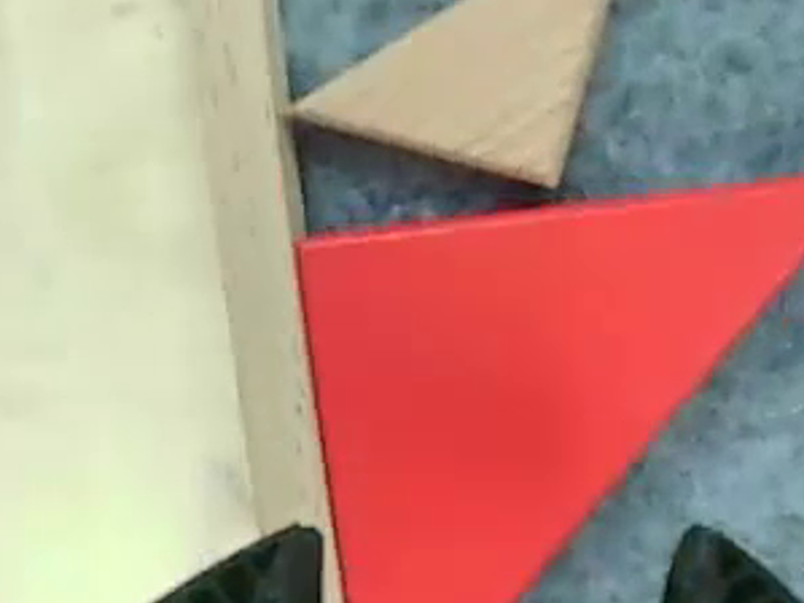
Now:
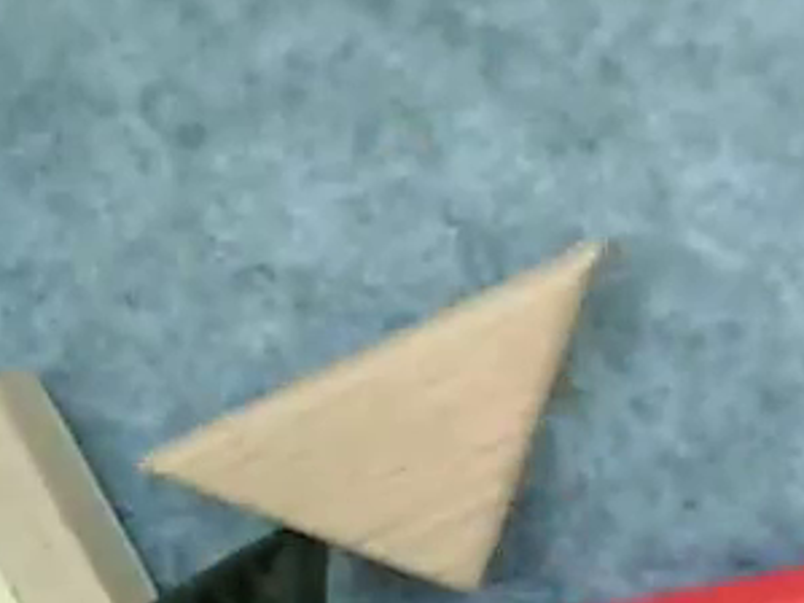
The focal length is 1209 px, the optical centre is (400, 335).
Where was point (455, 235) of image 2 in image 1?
out of view
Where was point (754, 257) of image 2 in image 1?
out of view
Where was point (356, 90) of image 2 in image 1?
out of view
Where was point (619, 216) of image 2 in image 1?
out of view
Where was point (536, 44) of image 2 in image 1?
out of view
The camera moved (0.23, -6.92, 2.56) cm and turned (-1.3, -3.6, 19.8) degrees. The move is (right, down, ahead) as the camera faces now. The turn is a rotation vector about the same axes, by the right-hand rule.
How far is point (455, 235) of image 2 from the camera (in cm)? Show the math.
Same point in image 1: out of view, so can't triangulate
Depth ≈ 11.3 cm
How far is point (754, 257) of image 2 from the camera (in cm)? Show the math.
Same point in image 1: out of view, so can't triangulate
Depth ≈ 10.7 cm
